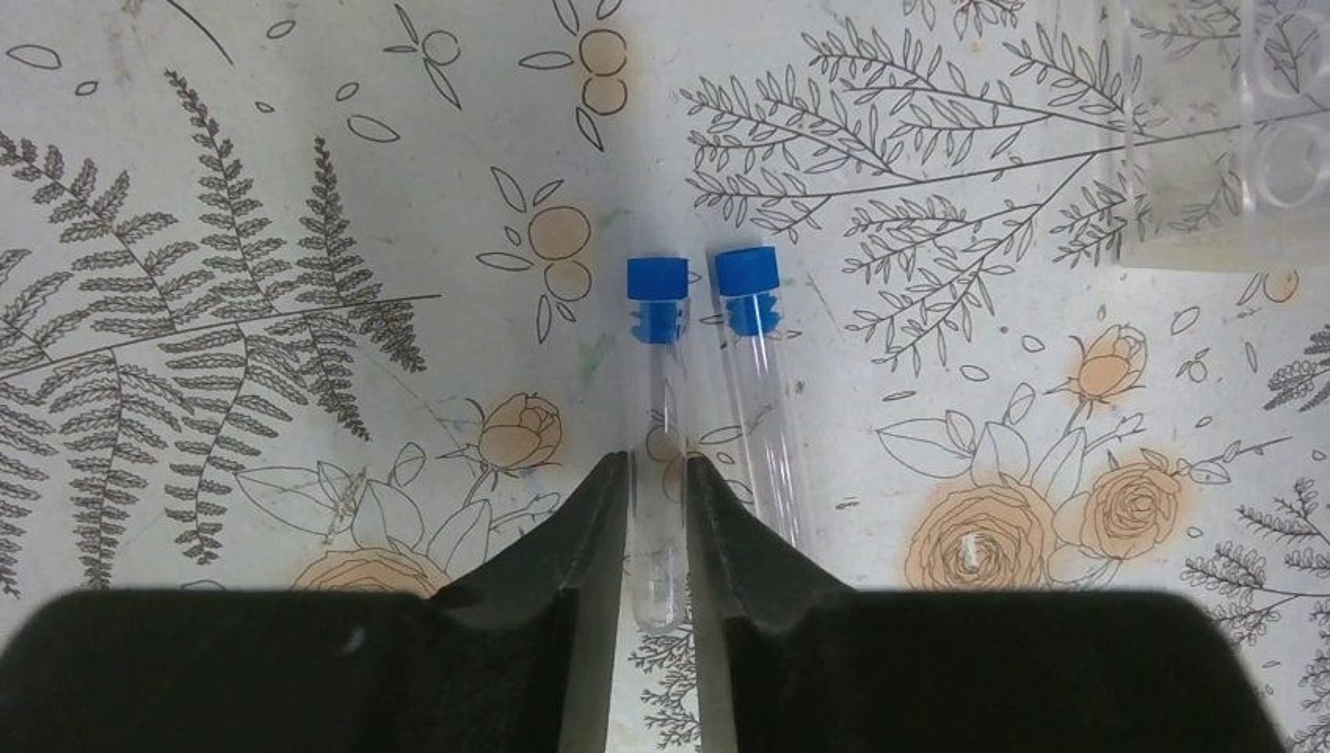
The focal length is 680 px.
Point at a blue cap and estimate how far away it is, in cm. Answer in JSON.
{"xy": [745, 267], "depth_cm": 13.6}
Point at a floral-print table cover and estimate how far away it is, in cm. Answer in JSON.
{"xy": [334, 192], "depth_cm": 13.4}
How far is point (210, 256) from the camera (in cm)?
13.3
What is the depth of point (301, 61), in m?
0.128
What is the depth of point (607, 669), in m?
0.125
